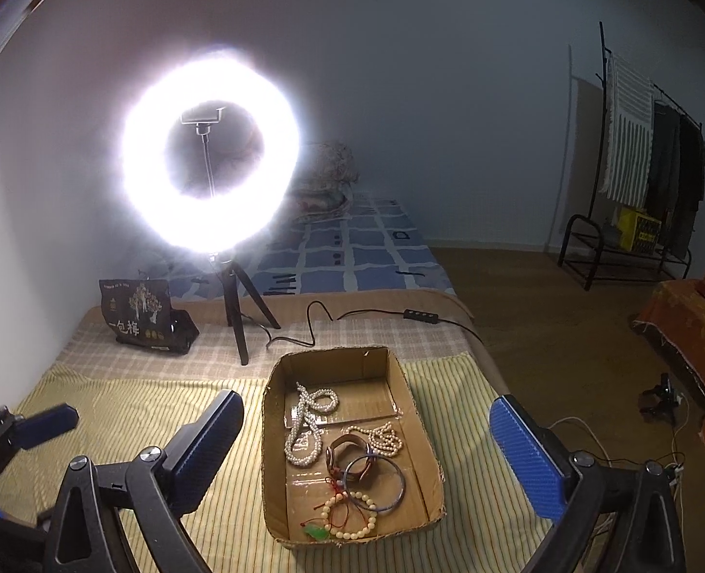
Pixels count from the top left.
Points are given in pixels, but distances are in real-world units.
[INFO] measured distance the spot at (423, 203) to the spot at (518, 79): 1.055 m
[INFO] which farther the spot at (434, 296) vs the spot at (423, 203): the spot at (423, 203)
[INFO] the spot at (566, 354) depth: 0.931 m
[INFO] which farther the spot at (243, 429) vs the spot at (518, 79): the spot at (518, 79)
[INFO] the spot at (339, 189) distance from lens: 1.154 m
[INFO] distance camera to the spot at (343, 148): 1.193 m
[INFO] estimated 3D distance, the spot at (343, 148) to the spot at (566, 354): 1.259 m
